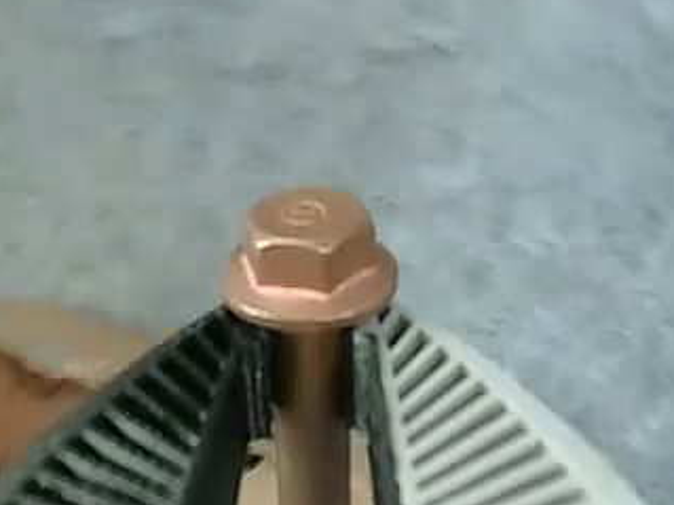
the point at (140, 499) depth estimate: 3.7 inches
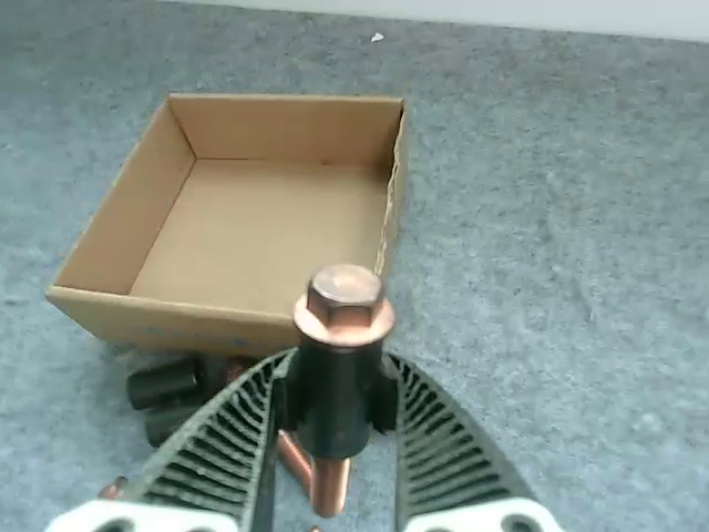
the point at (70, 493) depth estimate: 9.3 inches
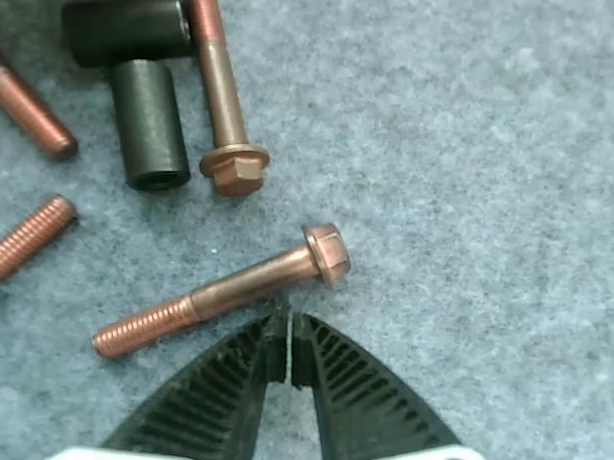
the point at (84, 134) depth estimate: 5.6 inches
